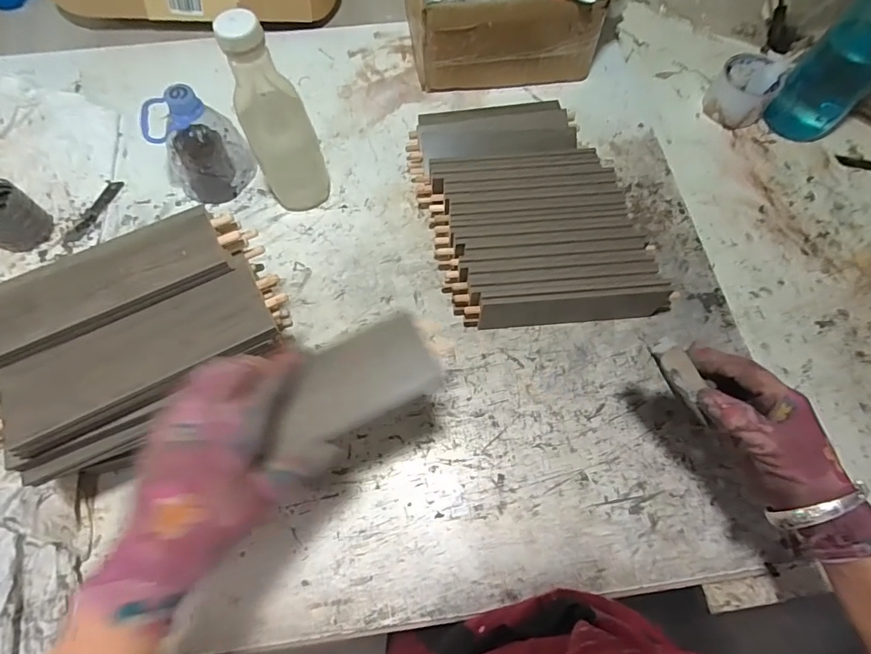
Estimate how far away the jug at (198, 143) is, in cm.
55.1
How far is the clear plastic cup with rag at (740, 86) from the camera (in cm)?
66.1
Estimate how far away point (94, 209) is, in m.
0.583
